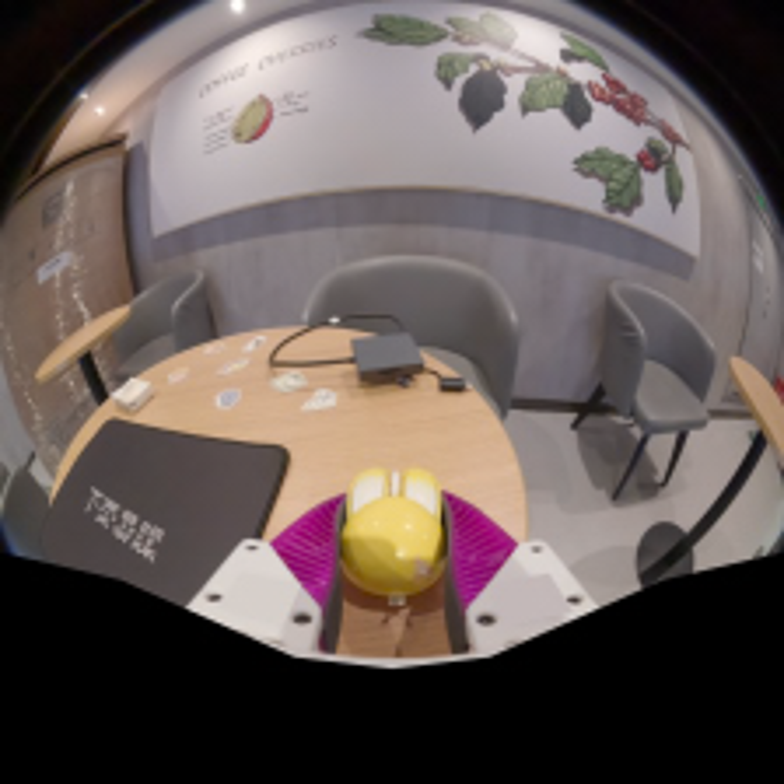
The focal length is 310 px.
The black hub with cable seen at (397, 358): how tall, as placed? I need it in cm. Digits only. 3.4
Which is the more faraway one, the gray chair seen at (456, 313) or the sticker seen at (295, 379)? gray chair
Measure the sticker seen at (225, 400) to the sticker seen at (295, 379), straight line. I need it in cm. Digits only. 8.8
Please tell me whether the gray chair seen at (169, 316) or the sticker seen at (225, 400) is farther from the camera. gray chair
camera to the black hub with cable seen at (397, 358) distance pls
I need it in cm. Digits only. 32.3
